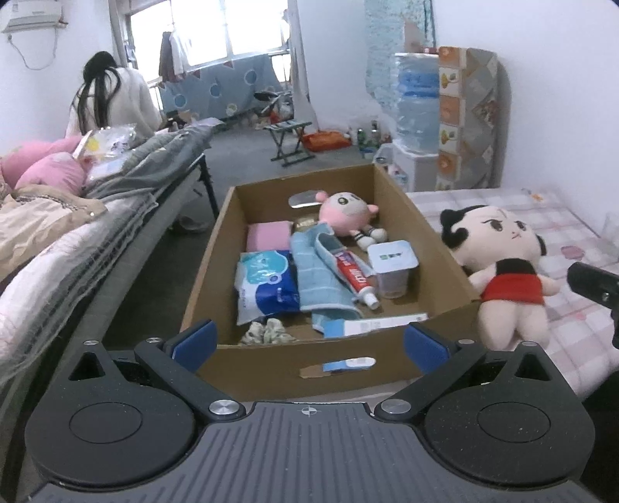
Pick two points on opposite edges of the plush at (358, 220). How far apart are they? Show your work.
Physical span ~ 15.5 cm
Opposite edges: (315, 197), (387, 237)
Apparent span = sqrt((387 - 315)**2 + (237 - 197)**2) = 82 px
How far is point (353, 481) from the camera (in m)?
0.040
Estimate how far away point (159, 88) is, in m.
3.094
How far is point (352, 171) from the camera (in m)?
0.525
